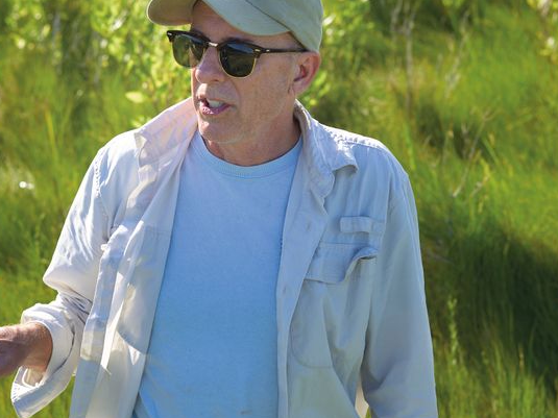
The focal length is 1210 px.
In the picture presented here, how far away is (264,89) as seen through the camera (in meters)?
2.52

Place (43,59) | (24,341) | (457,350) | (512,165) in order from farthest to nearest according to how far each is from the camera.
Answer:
(43,59) > (512,165) > (457,350) > (24,341)

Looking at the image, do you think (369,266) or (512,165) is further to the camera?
(512,165)

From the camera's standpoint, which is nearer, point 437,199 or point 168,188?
point 168,188

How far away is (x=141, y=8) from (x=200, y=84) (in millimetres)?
3799

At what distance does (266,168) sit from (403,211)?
30cm

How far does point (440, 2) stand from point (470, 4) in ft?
1.22

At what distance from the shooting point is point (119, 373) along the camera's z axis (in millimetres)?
2557

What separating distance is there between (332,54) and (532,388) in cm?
273

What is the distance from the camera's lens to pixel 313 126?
2603mm

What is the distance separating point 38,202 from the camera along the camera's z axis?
552 cm

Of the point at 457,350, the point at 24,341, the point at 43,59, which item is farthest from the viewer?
the point at 43,59

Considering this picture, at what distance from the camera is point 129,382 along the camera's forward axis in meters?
2.52

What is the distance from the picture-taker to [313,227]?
2469 mm

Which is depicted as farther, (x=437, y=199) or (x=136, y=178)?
(x=437, y=199)

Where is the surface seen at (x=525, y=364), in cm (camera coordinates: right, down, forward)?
(91, 58, 448)

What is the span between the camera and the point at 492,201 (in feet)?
17.0

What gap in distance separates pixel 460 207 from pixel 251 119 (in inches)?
106

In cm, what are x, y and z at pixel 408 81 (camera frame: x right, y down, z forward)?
(66, -65, 618)

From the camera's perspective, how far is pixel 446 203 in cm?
513

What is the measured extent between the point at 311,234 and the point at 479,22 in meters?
5.27

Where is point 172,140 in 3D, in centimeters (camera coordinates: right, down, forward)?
(-23, -15, 262)

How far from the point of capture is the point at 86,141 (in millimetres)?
6047
